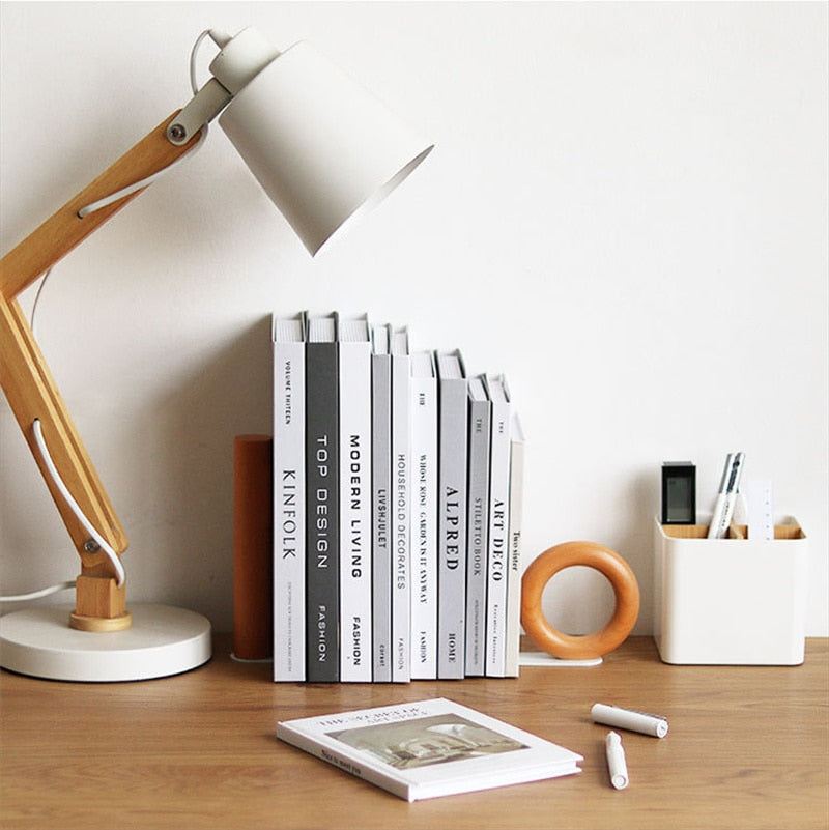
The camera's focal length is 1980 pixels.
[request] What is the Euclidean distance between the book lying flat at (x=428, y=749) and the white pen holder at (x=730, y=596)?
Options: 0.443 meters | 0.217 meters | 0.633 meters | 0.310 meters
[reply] 0.310 meters
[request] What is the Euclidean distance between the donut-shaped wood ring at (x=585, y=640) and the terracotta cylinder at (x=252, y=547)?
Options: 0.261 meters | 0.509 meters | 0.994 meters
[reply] 0.261 meters
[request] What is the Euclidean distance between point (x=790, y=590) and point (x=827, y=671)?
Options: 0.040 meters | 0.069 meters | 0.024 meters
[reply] 0.069 meters
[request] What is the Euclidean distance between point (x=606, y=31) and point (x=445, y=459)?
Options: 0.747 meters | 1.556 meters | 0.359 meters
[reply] 0.359 meters
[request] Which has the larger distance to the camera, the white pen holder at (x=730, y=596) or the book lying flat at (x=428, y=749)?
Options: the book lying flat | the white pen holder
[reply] the white pen holder
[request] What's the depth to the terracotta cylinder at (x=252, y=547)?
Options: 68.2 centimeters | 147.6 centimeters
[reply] 147.6 centimeters
